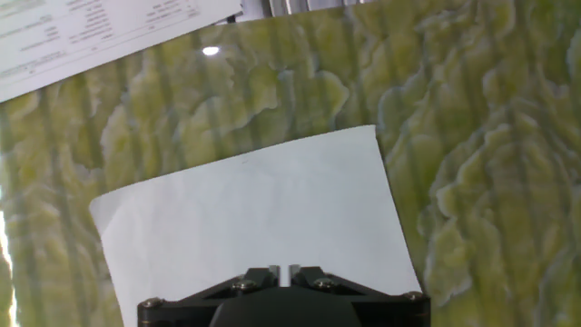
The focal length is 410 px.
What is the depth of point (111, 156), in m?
0.413
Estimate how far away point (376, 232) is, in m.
0.434
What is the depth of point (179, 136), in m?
0.421
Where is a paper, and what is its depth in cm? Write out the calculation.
Pixel: (283, 205)
Opposite edges: (111, 272), (394, 206)
Span in the image = √((394 - 111)² + (272 - 206)²) = 291 px
Real span ≈ 29.5 cm
Depth = focal length · real span / span in the image = 410 · 29.5 / 291 = 41.6 cm
